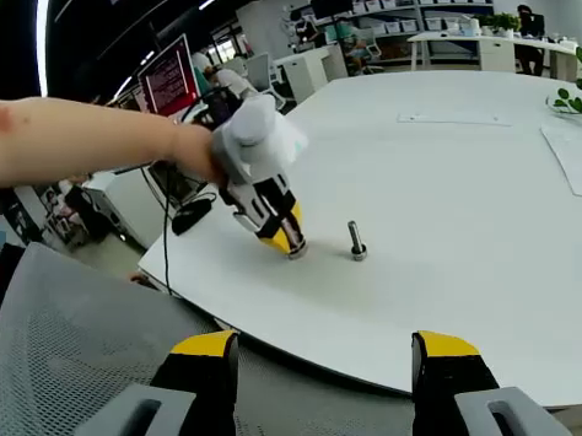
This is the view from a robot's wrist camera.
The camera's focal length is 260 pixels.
Give me the depth of the stud at (x=356, y=241). (Unit: millimeters) Just the number.
Answer: 314
Estimate the real-world distance between the spot at pixel (x=469, y=211) and the spot at pixel (x=397, y=315). (Unit: millimeters) Just the number.
Answer: 190
If you measured straight from the spot at pixel (x=306, y=288) to the stud at (x=356, y=241) with a ruler, what would you get, in millimeters? Just the number.
Answer: 89
I'm trying to figure out if the spot at pixel (x=306, y=288) or the spot at pixel (x=123, y=87) is closer to the camera. Which?
Answer: spot at pixel (x=306, y=288)
what's the real distance the spot at pixel (x=491, y=213) to the spot at pixel (x=143, y=215)
(Unit: millimeters) Just the number.
Answer: 2452
Can you tell how far the spot at pixel (x=143, y=215) is from the camera, in millimeters? Just the number.
Answer: 2106
